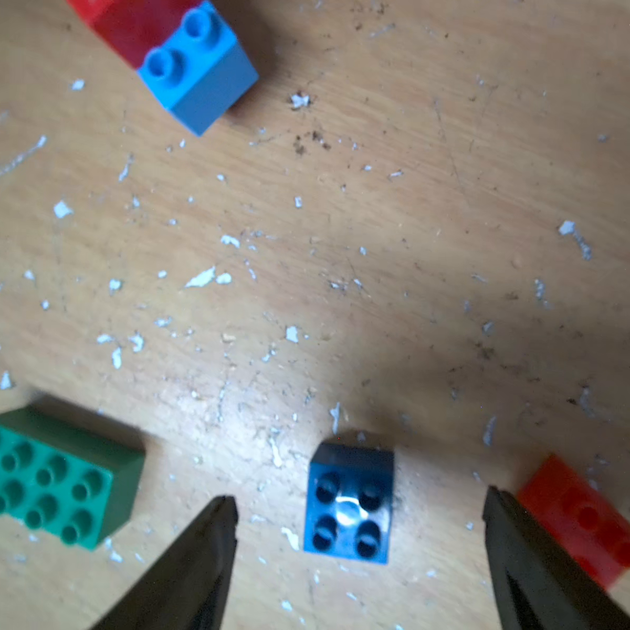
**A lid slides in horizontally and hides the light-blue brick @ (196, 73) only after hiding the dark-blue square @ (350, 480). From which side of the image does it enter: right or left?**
Right

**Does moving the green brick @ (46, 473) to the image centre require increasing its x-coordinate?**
Yes

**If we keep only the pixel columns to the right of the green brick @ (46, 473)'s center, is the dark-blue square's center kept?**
Yes

